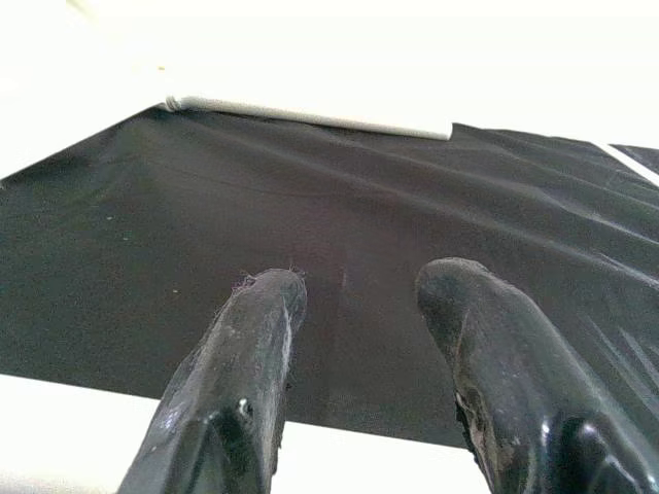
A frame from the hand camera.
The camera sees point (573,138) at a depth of 0.593 m.
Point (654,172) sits 0.577 m from the camera.
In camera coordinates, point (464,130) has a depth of 0.602 m.
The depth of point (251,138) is 0.491 m.
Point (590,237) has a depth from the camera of 0.365 m.
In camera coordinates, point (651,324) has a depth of 0.262 m.
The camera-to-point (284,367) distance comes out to 0.075 m.
